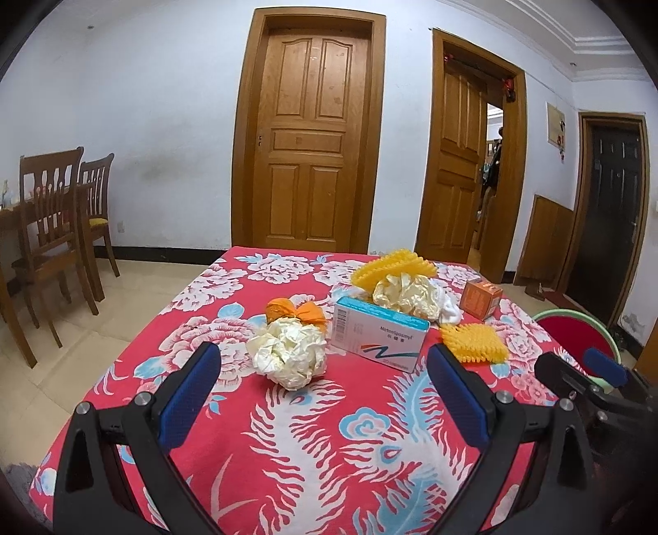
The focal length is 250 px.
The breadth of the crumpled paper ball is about 5.8 cm.
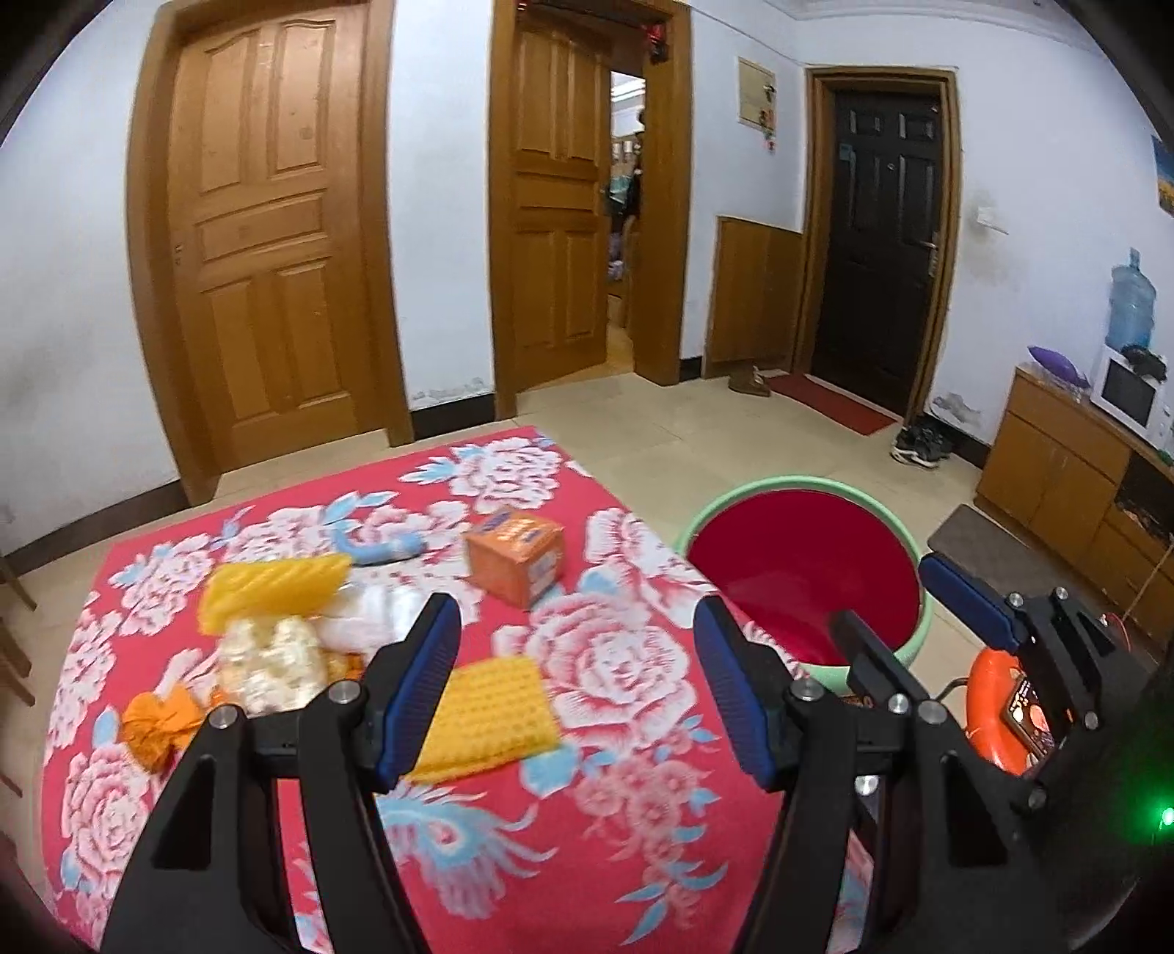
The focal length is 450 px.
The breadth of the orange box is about 6.4 cm.
